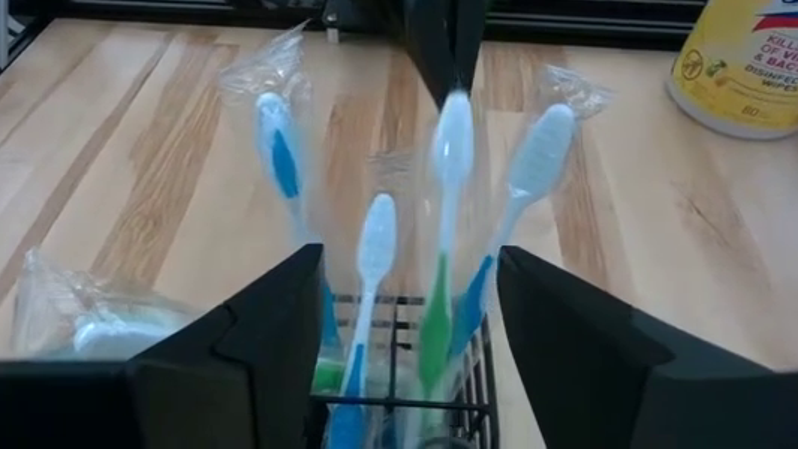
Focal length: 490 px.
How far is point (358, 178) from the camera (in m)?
0.369
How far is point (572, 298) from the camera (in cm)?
7.7
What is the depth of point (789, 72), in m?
0.342
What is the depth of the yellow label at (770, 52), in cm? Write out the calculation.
Actual size ≈ 8.5 cm
Edges: (733, 119), (792, 14)
Apparent size = sqrt((792 - 733)^2 + (119 - 14)^2) = 120 px
Depth = focal length * actual size / apparent size = 490 * 8.5 / 120 = 34.7 cm
